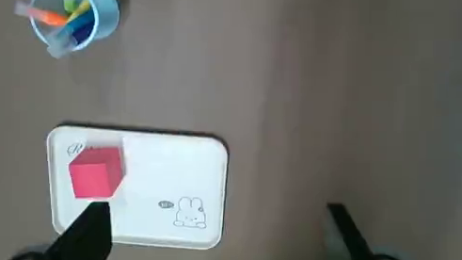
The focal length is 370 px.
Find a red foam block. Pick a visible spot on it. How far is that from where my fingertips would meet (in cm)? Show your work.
Where the fingertips would meet: pixel (220, 209), depth ≈ 15.6 cm
Red foam block: pixel (96, 173), depth ≈ 57.0 cm
Forward = object depth - fingertip depth = 57.0 - 15.6 = 41.4 cm
Right of the fingertips ≈ -21.6 cm
Down from the fingertips ≈ 7.9 cm
Total distance = √(forward² + right² + down²) = √(41.4² + (-21.6)² + 7.9²) = 47.4 cm
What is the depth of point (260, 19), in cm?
56.9
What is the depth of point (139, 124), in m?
0.615
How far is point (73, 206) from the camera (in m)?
0.655
